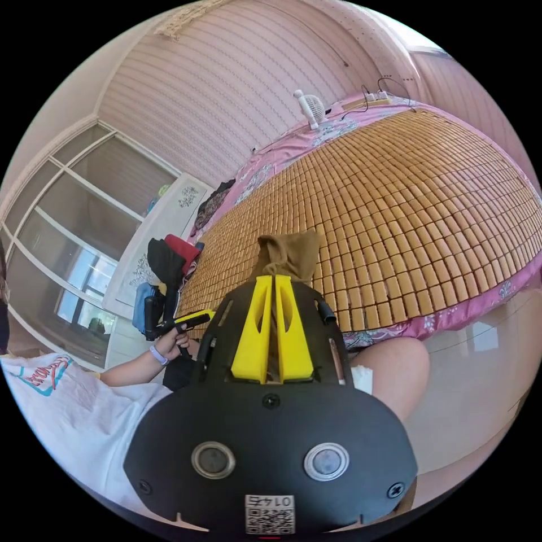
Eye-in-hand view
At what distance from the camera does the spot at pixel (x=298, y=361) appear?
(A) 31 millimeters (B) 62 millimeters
(B)
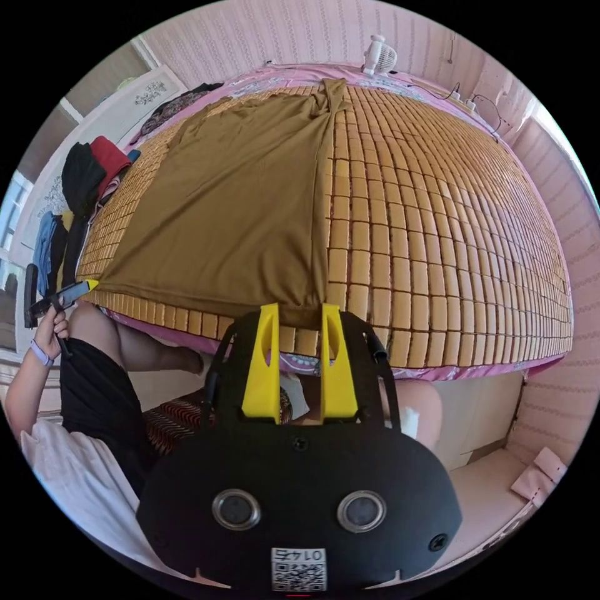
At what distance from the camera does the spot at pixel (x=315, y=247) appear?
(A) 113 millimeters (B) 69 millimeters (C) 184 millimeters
(C)
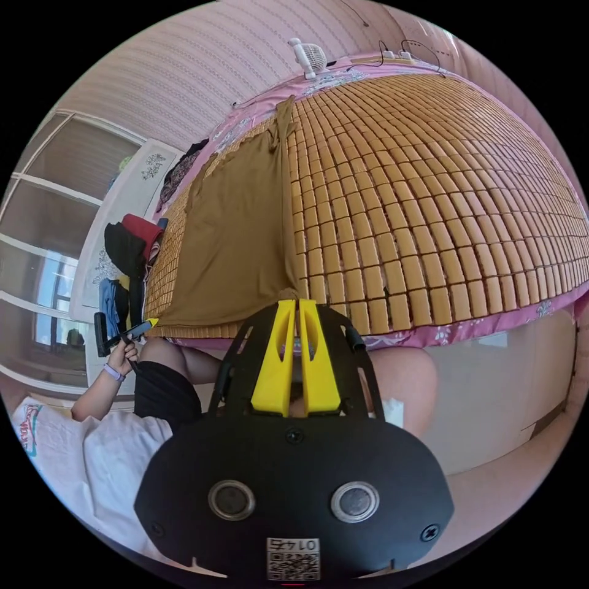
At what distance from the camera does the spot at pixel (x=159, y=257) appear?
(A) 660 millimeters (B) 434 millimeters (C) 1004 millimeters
(A)
